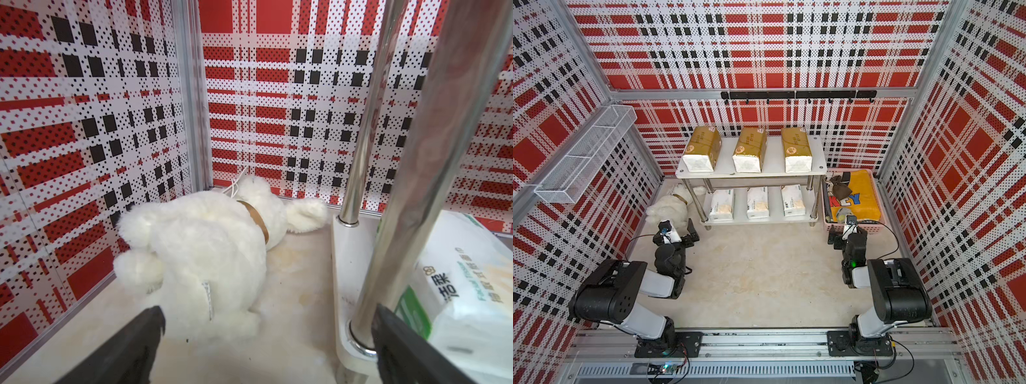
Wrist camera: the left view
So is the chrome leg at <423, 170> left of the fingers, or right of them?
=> right
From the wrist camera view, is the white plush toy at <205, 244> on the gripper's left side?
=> yes
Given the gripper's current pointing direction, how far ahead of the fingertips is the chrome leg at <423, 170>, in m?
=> around 0.041 m
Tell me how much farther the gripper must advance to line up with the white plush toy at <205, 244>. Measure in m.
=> around 0.091 m
